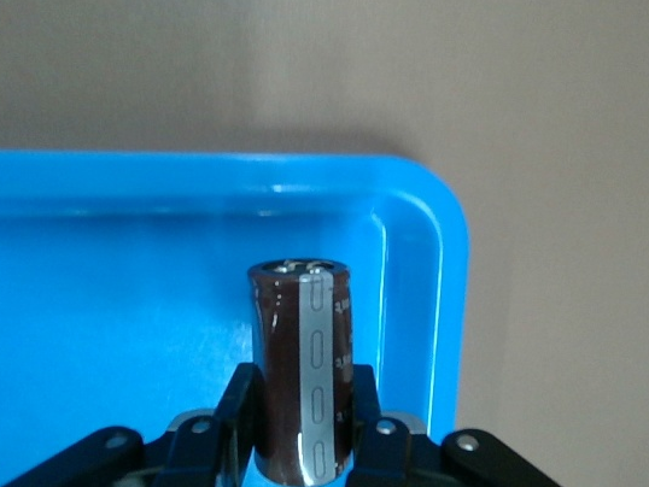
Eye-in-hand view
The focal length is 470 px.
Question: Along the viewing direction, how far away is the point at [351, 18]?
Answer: roughly 18.3 centimetres

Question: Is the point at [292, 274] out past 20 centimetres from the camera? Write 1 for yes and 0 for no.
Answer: 0

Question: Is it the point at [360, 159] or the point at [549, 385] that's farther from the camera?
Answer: the point at [549, 385]

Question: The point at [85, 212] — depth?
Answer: roughly 17.5 centimetres

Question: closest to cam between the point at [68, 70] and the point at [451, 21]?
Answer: the point at [68, 70]

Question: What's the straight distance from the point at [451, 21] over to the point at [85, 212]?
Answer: roughly 16.5 centimetres

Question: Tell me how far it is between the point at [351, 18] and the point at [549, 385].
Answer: roughly 20.6 centimetres

